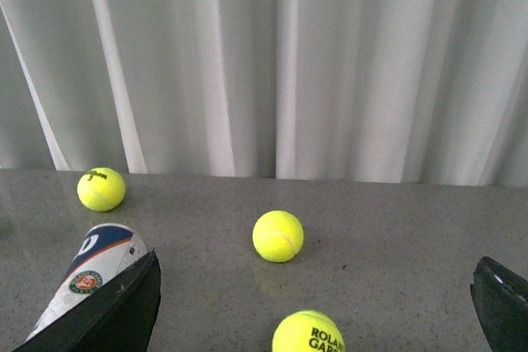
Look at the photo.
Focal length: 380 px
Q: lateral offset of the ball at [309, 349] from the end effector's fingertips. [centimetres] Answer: Approximately 1.8 cm right.
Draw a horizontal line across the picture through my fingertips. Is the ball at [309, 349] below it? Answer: Yes.
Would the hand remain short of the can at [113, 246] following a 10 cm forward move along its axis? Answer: yes
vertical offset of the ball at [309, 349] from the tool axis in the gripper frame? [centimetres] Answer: The gripper should go 21.7 cm down.
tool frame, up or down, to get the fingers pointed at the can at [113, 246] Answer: It's down in the gripper's frame.
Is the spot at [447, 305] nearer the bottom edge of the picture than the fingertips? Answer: Yes.
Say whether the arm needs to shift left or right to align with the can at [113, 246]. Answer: I'm going with left.
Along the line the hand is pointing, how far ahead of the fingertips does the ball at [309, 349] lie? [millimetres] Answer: Still 129 mm.
